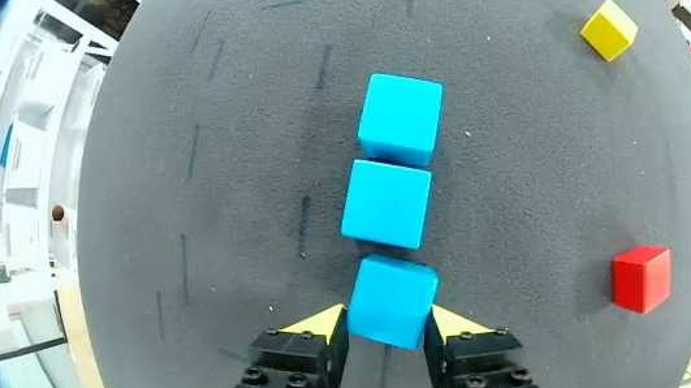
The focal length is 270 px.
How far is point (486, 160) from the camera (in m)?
0.129
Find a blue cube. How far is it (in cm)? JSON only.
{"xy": [401, 111], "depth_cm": 10.3}
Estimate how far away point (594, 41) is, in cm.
12.3
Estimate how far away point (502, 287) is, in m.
0.124
